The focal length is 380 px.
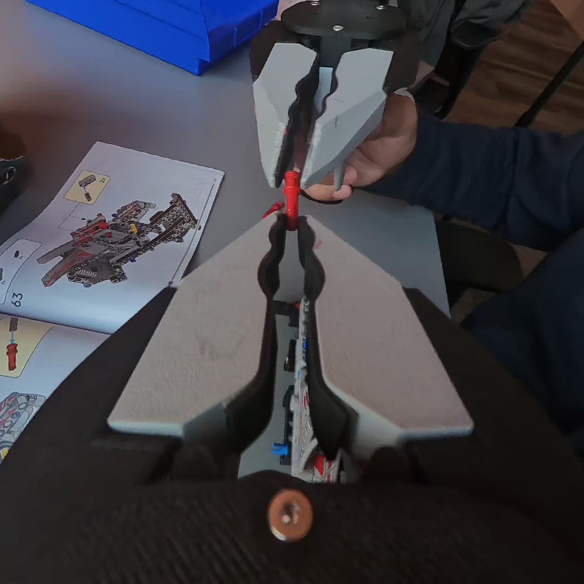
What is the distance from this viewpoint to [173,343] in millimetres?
82

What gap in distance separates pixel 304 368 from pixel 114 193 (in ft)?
0.788

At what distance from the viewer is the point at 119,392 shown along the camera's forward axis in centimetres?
7.2

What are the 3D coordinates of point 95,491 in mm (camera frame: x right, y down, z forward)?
(-29, 29, 59)

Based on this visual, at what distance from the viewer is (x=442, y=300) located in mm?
346

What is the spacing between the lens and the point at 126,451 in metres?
0.064

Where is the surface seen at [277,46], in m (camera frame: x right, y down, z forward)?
(-0.008, -0.134, 0.189)

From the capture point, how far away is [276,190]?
14.81 inches

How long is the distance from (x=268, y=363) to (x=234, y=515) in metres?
0.029

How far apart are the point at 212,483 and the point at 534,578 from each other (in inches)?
1.64

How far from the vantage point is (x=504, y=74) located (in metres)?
2.503

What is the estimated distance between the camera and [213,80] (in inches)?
17.77

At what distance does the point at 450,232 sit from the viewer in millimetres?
503

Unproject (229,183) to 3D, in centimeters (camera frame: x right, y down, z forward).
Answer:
(-6.2, -11.2, 36.6)

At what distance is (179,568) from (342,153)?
14.3cm

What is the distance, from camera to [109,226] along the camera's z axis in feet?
1.015
